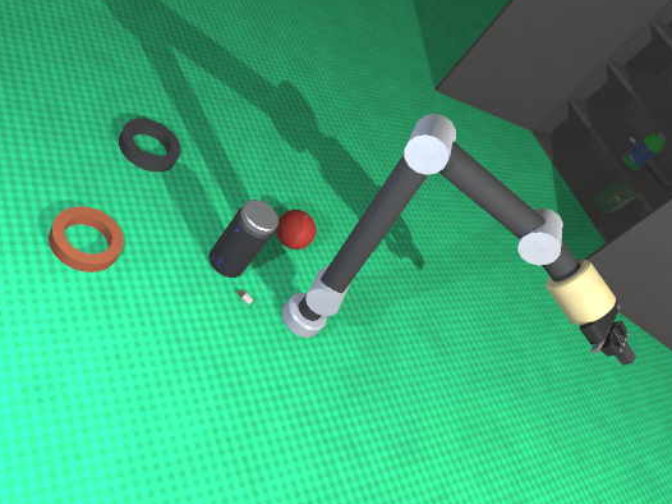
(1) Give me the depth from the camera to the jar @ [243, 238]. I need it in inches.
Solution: I'd say 43.2 inches.
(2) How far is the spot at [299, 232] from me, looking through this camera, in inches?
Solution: That's 49.6 inches.
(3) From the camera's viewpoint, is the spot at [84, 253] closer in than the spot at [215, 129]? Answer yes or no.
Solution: yes
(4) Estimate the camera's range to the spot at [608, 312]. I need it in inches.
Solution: The spot at [608, 312] sits about 40.7 inches away.
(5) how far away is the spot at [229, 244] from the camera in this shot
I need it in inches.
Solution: Estimated at 44.1 inches.
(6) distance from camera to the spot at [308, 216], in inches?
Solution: Maybe 50.5 inches.
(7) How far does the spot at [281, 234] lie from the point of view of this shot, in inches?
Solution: 49.9 inches or so.
